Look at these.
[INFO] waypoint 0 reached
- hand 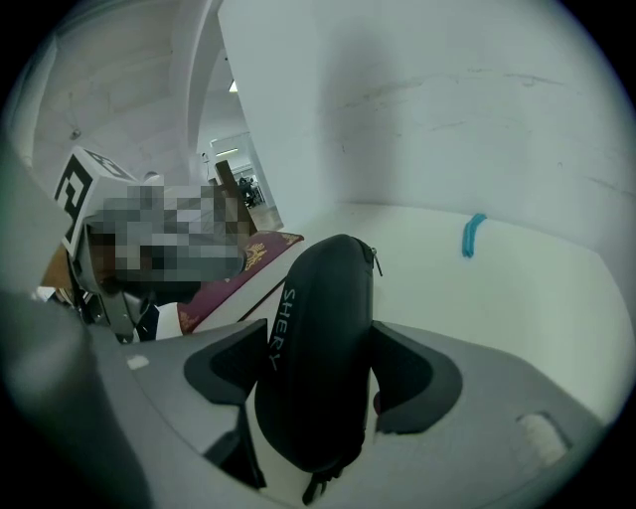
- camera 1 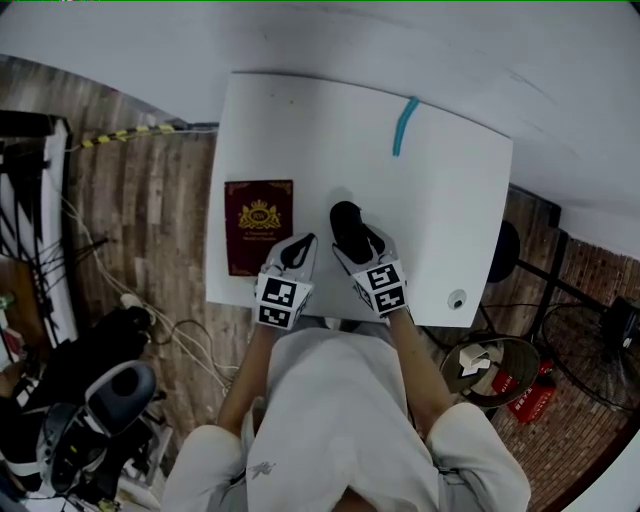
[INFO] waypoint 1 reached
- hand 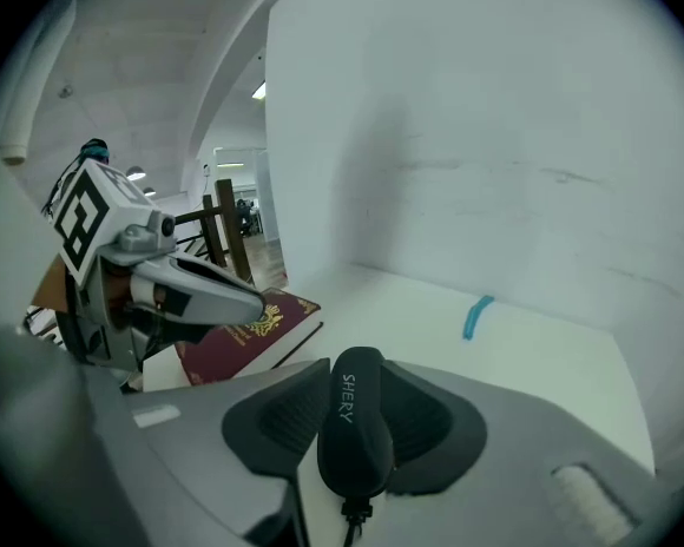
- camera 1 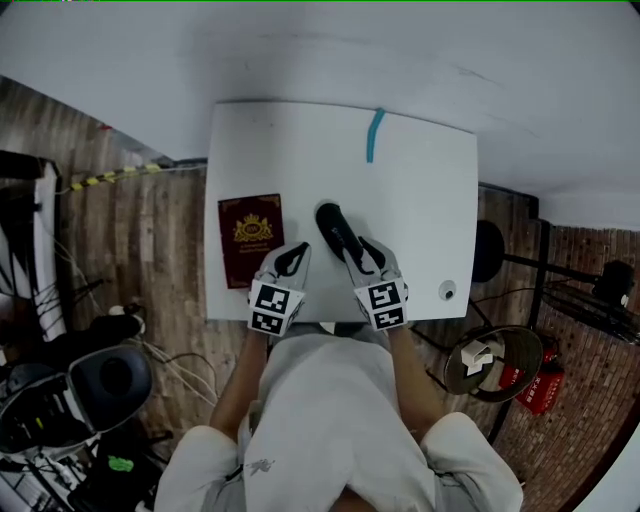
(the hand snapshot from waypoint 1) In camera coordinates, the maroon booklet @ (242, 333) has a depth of 0.250 m.
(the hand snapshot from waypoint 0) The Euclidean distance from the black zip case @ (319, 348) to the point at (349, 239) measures 0.082 m.
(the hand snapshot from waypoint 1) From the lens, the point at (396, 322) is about 0.312 m away.
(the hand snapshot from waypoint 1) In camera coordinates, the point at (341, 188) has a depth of 0.502 m.
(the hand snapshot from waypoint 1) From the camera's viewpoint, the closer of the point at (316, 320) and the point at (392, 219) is the point at (316, 320).
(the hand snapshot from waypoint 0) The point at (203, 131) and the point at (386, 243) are 4.932 m apart.
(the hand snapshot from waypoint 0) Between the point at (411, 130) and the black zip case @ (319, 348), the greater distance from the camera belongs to the point at (411, 130).
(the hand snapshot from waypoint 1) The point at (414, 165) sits 0.344 m from the camera.
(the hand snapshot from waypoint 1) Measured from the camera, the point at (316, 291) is 0.439 m away.
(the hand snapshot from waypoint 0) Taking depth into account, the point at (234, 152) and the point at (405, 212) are 5.122 m apart.
